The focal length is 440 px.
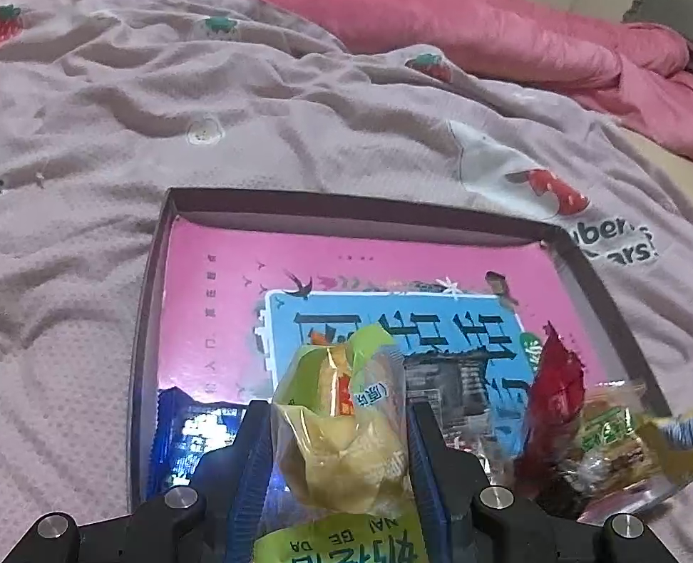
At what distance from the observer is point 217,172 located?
0.305 metres

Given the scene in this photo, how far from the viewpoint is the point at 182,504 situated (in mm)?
73

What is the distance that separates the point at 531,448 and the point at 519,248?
193mm

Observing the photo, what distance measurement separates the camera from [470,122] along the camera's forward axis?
42.8cm

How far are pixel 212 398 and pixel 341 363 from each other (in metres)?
0.103

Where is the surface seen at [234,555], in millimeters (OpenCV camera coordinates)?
(-21, 51, 69)

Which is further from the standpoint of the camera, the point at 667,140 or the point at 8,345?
the point at 667,140

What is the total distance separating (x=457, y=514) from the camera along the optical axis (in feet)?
0.240

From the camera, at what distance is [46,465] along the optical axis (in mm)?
145

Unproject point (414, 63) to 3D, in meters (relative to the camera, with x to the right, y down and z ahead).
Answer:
(0.083, -0.267, 0.487)

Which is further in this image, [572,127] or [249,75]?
[572,127]

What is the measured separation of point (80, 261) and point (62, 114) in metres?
0.159

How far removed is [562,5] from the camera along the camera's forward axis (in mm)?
2218

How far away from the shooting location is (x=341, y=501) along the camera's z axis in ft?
0.319

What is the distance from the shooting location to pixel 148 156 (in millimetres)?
298

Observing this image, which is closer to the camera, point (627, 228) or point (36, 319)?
point (36, 319)

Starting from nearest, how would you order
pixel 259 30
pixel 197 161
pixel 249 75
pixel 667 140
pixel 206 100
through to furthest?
pixel 197 161 → pixel 206 100 → pixel 249 75 → pixel 259 30 → pixel 667 140

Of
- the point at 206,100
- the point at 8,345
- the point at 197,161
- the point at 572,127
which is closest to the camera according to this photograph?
the point at 8,345

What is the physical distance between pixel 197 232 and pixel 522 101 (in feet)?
1.495

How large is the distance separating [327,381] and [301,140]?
0.267m

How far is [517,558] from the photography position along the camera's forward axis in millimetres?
59

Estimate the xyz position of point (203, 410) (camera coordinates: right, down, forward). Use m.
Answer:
(-0.058, 0.052, 0.167)

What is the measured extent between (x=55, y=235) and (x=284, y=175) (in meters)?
0.170
